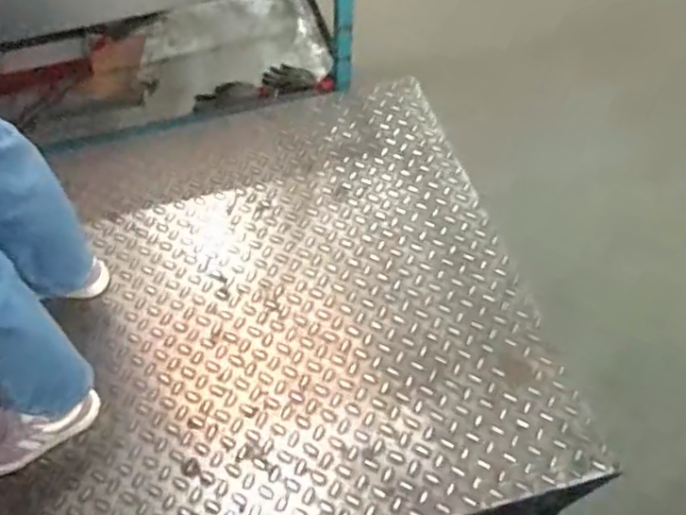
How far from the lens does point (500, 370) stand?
1229 millimetres

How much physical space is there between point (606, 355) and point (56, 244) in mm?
1302

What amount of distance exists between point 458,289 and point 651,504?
2.203 feet

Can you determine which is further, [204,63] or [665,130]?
[204,63]

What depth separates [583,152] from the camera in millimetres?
1779

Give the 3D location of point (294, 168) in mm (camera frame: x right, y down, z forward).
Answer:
(-113, -203, 1467)

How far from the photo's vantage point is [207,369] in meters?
1.20

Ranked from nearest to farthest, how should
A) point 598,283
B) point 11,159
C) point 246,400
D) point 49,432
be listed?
point 11,159 < point 49,432 < point 246,400 < point 598,283

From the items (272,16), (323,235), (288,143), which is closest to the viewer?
(323,235)

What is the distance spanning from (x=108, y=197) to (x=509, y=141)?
1.21 m

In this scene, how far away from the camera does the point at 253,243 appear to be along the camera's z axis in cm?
135.7

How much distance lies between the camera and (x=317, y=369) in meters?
1.22

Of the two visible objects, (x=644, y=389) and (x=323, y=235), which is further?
(x=644, y=389)

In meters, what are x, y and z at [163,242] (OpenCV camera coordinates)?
(-0.388, -0.033, 1.353)

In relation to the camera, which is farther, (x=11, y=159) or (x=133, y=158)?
(x=133, y=158)

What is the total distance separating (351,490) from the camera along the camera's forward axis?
3.615ft

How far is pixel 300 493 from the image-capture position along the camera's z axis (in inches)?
43.08

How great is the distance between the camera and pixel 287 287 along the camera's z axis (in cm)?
130.0

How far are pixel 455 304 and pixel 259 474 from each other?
505mm

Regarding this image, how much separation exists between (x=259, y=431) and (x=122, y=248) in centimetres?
49.8

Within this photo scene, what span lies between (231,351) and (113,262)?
32.4cm

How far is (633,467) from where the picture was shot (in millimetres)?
1544

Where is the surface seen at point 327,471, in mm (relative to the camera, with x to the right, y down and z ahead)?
(-29, 370, 1120)
